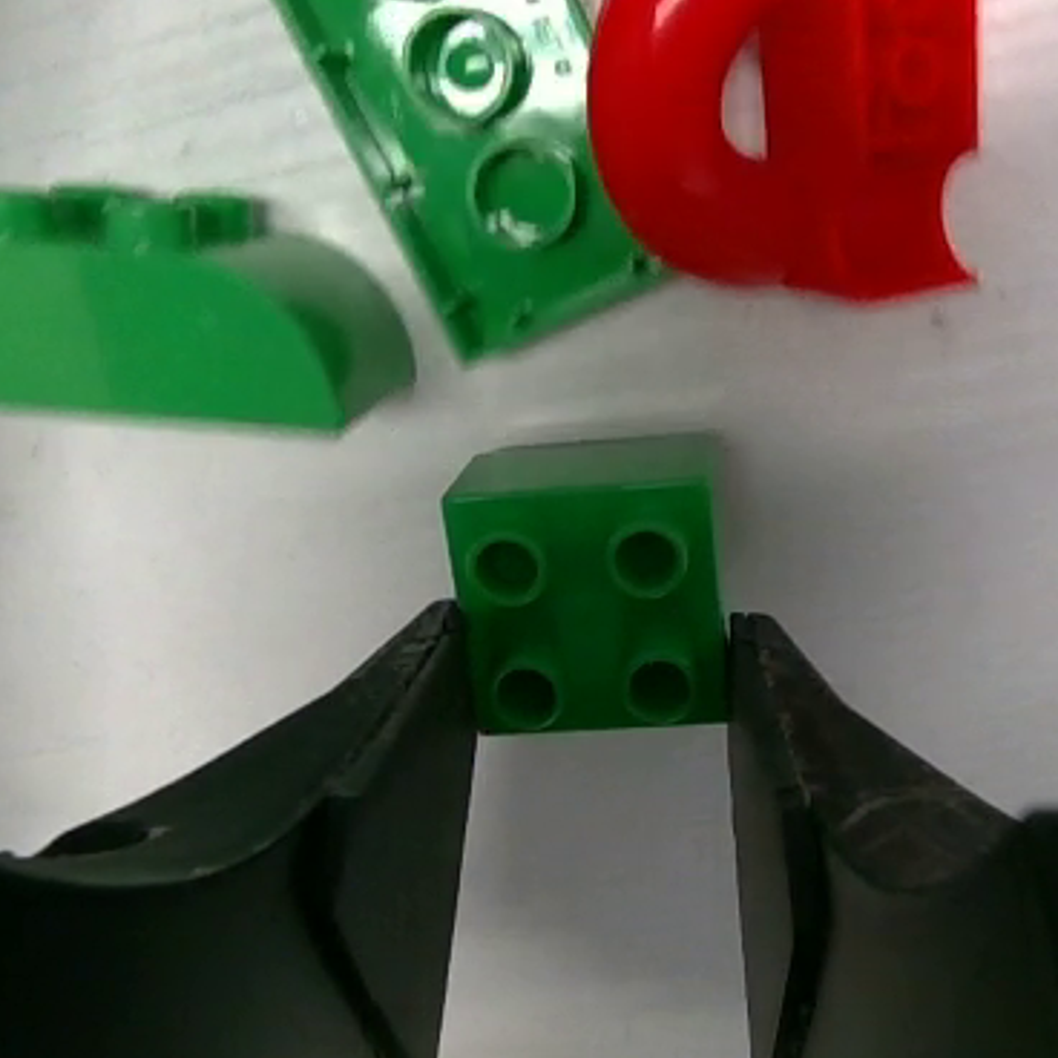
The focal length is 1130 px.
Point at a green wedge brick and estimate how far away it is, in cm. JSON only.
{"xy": [81, 297], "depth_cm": 12.2}
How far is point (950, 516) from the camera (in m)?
0.153
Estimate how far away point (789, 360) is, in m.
0.148
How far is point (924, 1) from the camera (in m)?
0.115
